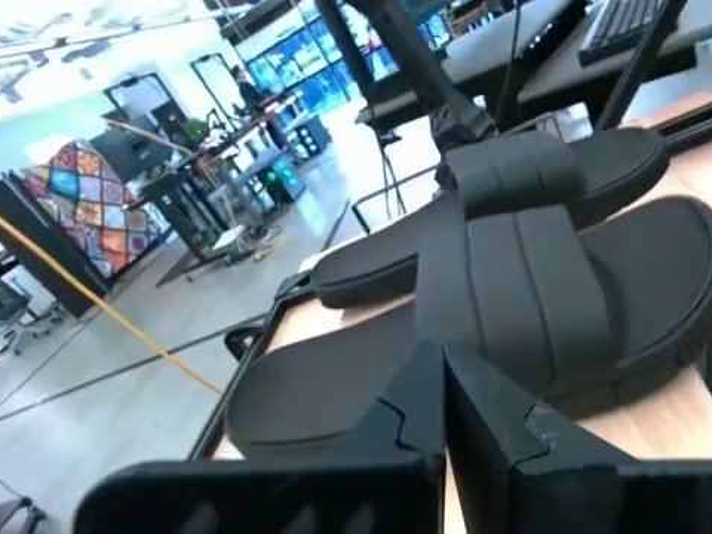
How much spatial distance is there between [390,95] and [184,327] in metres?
3.21

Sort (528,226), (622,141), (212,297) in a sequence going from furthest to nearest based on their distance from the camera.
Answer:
(212,297), (622,141), (528,226)

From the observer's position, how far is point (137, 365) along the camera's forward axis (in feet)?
12.29

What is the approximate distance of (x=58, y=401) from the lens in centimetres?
399.3

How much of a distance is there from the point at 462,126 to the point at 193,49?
5.37 metres

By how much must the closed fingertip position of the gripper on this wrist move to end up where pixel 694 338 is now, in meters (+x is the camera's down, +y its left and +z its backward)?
(0.007, -0.108, -0.060)

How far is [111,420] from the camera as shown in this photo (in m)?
3.18

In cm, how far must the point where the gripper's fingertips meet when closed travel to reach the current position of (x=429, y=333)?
8.3

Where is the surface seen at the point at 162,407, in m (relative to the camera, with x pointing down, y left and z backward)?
(0.842, 1.153, -2.965)

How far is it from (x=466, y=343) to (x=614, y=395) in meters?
0.06

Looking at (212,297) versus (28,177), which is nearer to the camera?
(212,297)

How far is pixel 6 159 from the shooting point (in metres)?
5.23

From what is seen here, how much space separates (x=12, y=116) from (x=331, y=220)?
11.701 ft

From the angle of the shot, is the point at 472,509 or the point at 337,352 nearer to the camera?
the point at 472,509

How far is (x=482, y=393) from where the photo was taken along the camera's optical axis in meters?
0.08

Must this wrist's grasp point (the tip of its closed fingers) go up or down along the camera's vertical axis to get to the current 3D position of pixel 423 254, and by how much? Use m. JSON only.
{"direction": "up", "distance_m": 0.026}

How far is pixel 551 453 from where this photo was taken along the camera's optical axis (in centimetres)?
5.7

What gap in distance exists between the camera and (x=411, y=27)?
598 mm

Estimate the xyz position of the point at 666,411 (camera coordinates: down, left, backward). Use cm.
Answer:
(5.4, -11.6, -16.9)

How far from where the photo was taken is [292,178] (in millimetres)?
5378

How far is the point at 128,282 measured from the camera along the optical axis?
237.52 inches

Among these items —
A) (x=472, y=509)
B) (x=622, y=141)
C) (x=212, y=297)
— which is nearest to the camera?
(x=472, y=509)

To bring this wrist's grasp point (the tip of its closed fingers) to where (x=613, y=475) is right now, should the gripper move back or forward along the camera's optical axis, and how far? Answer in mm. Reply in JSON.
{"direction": "back", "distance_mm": 72}

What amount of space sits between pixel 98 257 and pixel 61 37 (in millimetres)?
2247

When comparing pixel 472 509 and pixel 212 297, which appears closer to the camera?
pixel 472 509

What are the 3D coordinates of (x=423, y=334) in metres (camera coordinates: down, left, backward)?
(0.027, -0.027, -0.190)

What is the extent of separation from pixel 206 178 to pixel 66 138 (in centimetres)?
176.1
